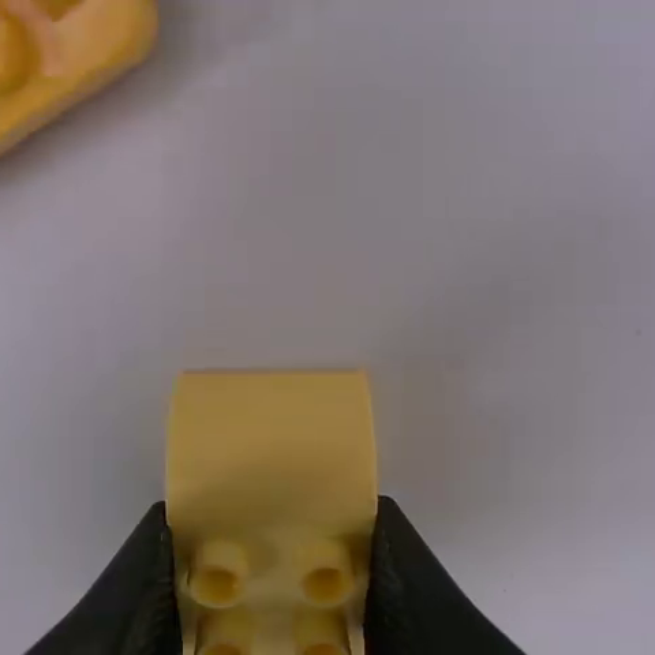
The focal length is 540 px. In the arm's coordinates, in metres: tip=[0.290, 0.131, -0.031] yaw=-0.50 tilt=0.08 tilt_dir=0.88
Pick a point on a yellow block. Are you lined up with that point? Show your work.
Yellow block: pixel (272, 450)
Spot straight below the gripper: (275, 530)
Error right in the picture ≈ 0.000 m
Error up in the picture ≈ 0.021 m
Picture right, in the arm's axes = (cos(yaw), sin(yaw)) = (cos(-0.50), sin(-0.50)) = (0.878, -0.479)
Picture up, in the arm's axes = (-sin(yaw), cos(yaw)) = (0.479, 0.878)
Move = error right × picture right + error up × picture up = 0.000 × (0.878, -0.479) + 0.021 × (0.479, 0.878) = (0.010, 0.018) m
Goal = tip + move = (0.290, 0.131) + (0.010, 0.018) = (0.300, 0.149) m
Distance to move = √(0.010² + 0.018²) = 0.021 m
Lined up (within 0.02 m)? 0.021 ≥ 0.02, so no
